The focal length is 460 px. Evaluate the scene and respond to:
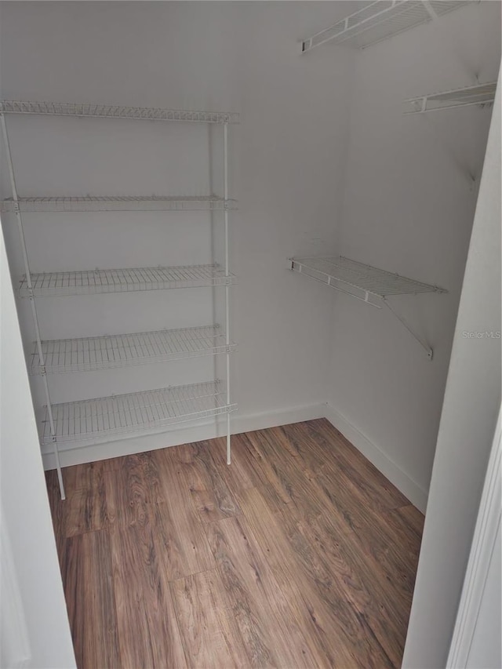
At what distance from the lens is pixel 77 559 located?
6.28 feet

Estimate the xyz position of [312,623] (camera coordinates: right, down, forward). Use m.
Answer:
(0.22, 1.05, 1.67)

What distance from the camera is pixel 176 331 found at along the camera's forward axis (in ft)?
8.18

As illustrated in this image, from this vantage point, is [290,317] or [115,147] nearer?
[115,147]

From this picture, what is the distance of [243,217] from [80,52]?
3.36 ft

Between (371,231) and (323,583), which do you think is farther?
(371,231)

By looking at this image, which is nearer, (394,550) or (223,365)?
(394,550)

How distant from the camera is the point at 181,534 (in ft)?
6.74

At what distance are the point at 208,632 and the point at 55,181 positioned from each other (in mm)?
1948

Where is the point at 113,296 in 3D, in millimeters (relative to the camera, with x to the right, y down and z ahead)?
(-697, -191, 2316)

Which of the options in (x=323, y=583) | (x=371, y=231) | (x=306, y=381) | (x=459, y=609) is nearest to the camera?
(x=459, y=609)

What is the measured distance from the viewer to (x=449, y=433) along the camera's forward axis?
113 cm

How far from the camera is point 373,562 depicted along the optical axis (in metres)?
1.93

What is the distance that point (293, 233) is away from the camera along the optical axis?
256cm

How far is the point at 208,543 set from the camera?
6.58 ft

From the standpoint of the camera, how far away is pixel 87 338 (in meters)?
2.34

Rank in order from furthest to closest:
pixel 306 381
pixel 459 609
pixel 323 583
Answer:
1. pixel 306 381
2. pixel 323 583
3. pixel 459 609

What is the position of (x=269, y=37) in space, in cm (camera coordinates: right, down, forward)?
(9, -143, 221)

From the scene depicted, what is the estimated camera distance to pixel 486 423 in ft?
3.36

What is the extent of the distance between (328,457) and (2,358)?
6.69ft

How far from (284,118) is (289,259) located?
729 mm

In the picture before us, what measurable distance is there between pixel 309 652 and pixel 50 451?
159cm

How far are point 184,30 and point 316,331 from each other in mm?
1703
